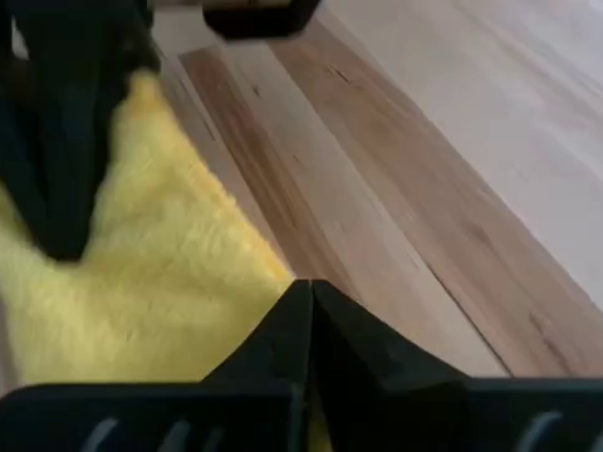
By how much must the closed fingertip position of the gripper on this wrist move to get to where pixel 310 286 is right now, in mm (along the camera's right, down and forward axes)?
(-1, -4, -10)

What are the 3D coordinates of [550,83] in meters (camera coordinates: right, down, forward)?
(0.119, -0.068, 0.202)

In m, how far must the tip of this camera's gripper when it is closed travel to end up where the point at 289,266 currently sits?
0.035

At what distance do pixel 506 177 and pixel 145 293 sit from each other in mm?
146

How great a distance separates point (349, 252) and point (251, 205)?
0.041 meters

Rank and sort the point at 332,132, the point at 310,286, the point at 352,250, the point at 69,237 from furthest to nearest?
the point at 332,132 > the point at 352,250 > the point at 69,237 > the point at 310,286

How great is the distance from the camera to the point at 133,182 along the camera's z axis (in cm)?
13.1

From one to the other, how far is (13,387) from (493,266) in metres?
0.163

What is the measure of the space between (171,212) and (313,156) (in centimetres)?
6.8

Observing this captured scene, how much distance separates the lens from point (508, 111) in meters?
0.190

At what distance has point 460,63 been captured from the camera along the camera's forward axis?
206 mm

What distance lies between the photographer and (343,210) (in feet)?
0.516

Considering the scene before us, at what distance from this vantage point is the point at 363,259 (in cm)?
14.7

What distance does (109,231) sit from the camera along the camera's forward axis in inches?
5.00

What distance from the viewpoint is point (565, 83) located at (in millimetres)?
202

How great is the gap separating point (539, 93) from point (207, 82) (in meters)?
0.157

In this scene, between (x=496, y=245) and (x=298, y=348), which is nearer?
(x=298, y=348)

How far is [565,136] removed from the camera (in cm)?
18.4

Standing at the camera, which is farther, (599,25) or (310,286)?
(599,25)

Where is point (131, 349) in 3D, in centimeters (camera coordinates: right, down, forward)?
(-4.9, 3.5, 11.2)

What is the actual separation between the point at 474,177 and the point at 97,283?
0.480 feet

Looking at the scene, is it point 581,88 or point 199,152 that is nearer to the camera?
point 199,152

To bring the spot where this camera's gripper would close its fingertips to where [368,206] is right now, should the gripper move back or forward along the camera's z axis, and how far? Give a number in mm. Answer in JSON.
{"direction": "forward", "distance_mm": 50}

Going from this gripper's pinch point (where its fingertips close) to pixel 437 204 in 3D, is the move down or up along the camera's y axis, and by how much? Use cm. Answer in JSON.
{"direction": "up", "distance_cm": 2.7}

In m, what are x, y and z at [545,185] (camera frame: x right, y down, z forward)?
(0.098, -0.016, 0.170)

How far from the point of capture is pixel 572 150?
18.0 centimetres

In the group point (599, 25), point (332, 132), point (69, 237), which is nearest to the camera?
point (69, 237)
